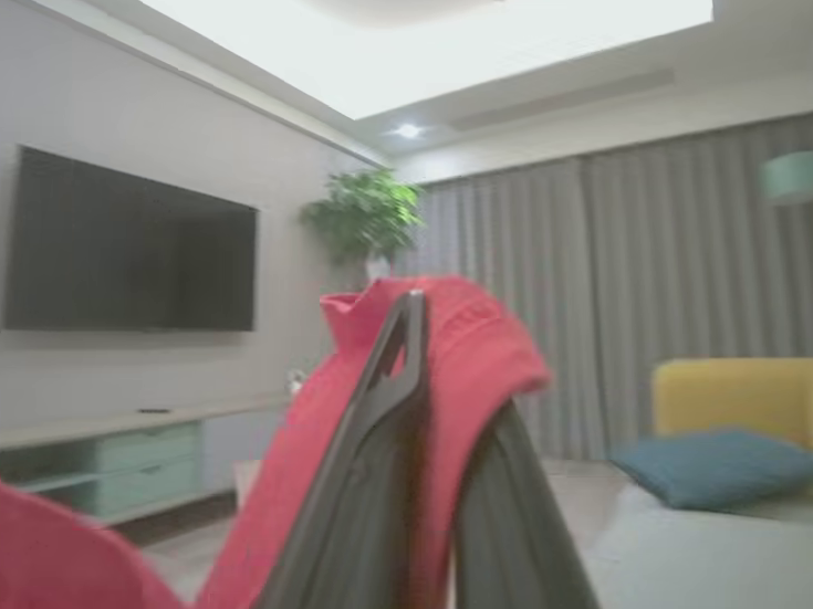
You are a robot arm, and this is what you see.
[request] What are the camera-frame x, y, z coordinates of the flat television, in centimetres? The axes are x right, y down, z forward.
[reply] -134.3, -10.6, 246.3
